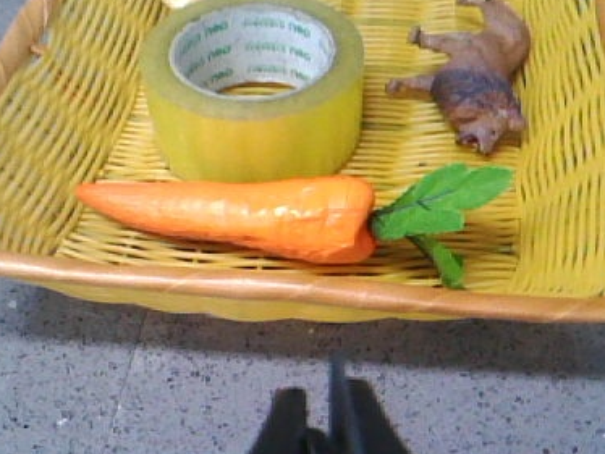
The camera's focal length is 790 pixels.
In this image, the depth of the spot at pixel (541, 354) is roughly 13.4 inches.
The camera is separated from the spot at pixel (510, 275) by 13.8 inches.
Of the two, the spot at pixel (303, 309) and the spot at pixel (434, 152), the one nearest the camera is the spot at pixel (303, 309).
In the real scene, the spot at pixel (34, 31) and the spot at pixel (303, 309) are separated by 8.2 inches, point to point.
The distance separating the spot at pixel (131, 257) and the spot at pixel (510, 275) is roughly 6.7 inches.
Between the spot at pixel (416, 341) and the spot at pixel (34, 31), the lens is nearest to the spot at pixel (416, 341).
